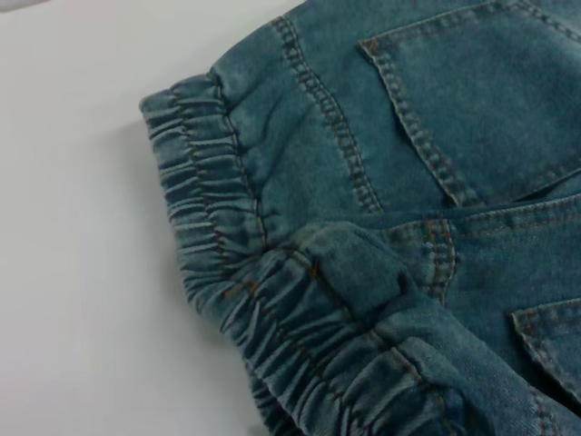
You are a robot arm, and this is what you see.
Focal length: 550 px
Prompt: I'd like the distance from the camera to the elastic waistband seen at (205, 194).
Response: 10.8 in

Prompt: Which is the closer of the two, pixel (306, 402) or pixel (550, 54)?
Response: pixel (306, 402)

Prompt: How far away from the viewer does pixel (27, 412) sit?
Response: 9.5 in

Prompt: Is it the case that pixel (90, 232) is closer to the camera than pixel (27, 49)? Yes or no?
Response: yes

Prompt: Estimate the distance between the camera and pixel (16, 288).
Response: 10.4 in

Prompt: distance camera pixel (310, 381)
Response: 8.9 in

Prompt: How long would a straight line from the elastic waistband seen at (205, 194) to pixel (27, 412) be?
Response: 4.9 in

